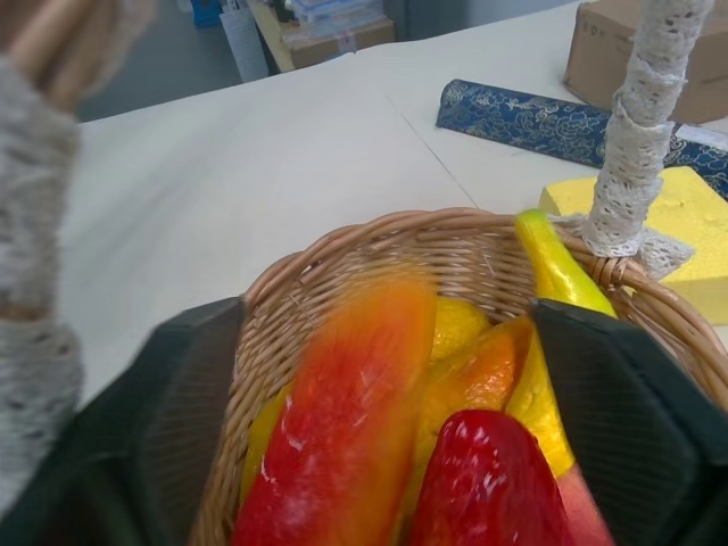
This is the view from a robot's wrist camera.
> What's the range from the camera to the spot at pixel (286, 481)?
Approximately 0.138 metres.
> depth of the banana
Write 'none' for anything that's not in the picture.
Approximately 0.169 metres.
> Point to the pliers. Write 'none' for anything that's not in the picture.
none
